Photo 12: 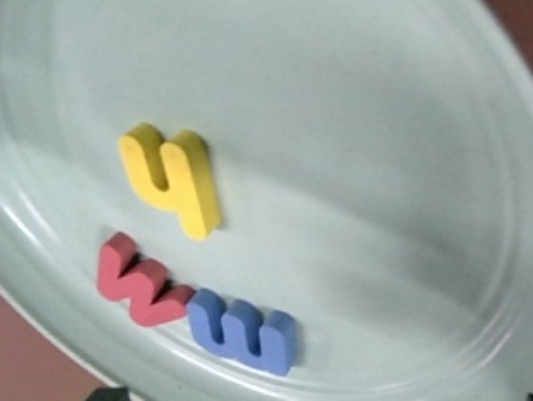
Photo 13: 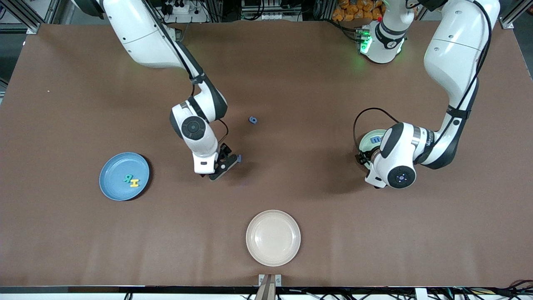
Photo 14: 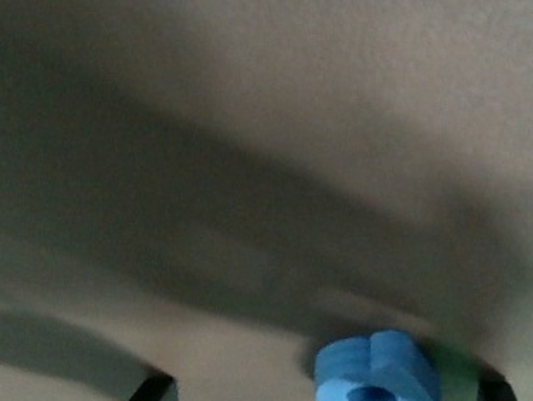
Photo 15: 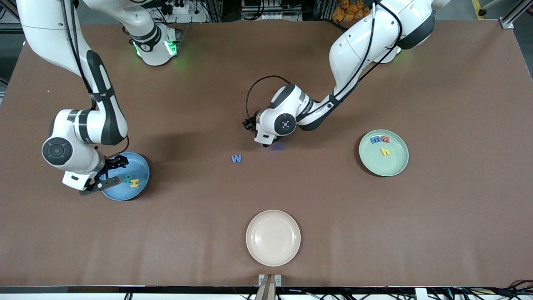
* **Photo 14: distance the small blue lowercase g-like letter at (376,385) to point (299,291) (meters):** 0.03
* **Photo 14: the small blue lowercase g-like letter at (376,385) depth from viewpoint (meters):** 0.14
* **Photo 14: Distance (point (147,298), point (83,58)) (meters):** 0.05
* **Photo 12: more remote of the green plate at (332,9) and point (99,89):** point (99,89)
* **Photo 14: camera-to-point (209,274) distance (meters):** 0.12
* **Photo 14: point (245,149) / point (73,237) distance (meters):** 0.04
